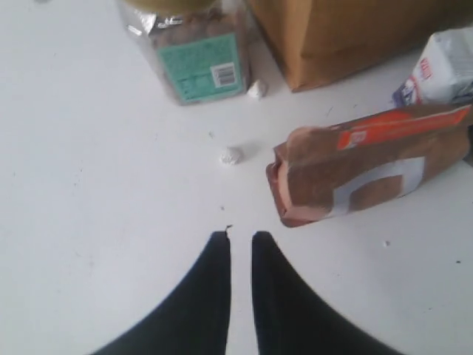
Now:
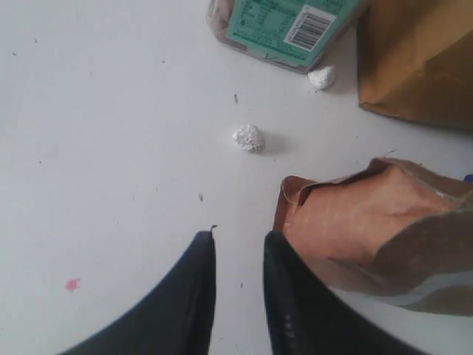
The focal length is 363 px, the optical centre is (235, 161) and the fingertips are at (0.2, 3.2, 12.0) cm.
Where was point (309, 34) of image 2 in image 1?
[227, 76]
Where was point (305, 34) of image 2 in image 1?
[225, 77]
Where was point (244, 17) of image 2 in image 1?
[185, 89]
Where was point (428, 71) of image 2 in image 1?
[306, 58]
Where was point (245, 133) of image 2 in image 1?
[226, 155]
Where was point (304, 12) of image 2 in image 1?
[214, 70]
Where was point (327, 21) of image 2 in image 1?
[231, 66]
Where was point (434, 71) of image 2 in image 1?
[310, 56]
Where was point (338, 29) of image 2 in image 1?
[241, 65]
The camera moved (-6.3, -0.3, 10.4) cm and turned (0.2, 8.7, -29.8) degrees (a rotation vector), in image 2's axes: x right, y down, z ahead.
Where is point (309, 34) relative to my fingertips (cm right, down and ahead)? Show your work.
Match in image 1: (227, 76)
Lens distortion: small
Without the rotation = (227, 76) rotated by (-0.2, -8.7, 29.8) degrees = (217, 70)
Parallax in x = 217 − 309 = -92 px
Pixels from centre = 217 − 235 = -18 px
Depth = (focal length × move right − pixels from centre × move ahead) ÷ parallax = (363 × (-6.3) − (-18) × 10.4) ÷ (-92) = (-2286.9 − (-187.2)) ÷ (-92) = -2099.7 ÷ (-92) = 22.8 cm
Right of the camera = (x − centre x) × depth ÷ focal length = (309 − 235) × 22.8 ÷ 363 = 4.6 cm
Down from the camera = (y − centre y) × depth ÷ focal length = (34 − 161) × 22.8 ÷ 363 = -8.0 cm
Offset = (right, down, depth) − fingertips = (4.6, -8.0, 22.8) − (0.2, 3.2, 12.0) = (4.4, -11.2, 10.8) cm
Between the fingers? no
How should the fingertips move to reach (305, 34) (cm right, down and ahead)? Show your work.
Match in image 1: (225, 77)
Lens distortion: small
Without the rotation = (225, 77) rotated by (-0.2, -8.7, 29.8) degrees = (215, 70)
Parallax in x = 215 − 305 = -90 px
Pixels from centre = 215 − 235 = -20 px
Depth = (focal length × move right − pixels from centre × move ahead) ÷ parallax = (363 × (-6.3) − (-20) × 10.4) ÷ (-90) = (-2286.9 − (-208)) ÷ (-90) = -2078.9 ÷ (-90) = 23.1 cm
Right of the camera = (x − centre x) × depth ÷ focal length = (305 − 235) × 23.1 ÷ 363 = 4.5 cm
Down from the camera = (y − centre y) × depth ÷ focal length = (34 − 161) × 23.1 ÷ 363 = -8.1 cm
Offset = (right, down, depth) − fingertips = (4.5, -8.1, 23.1) − (0.2, 3.2, 12.0) = (4.3, -11.3, 11.1) cm
Between the fingers? no
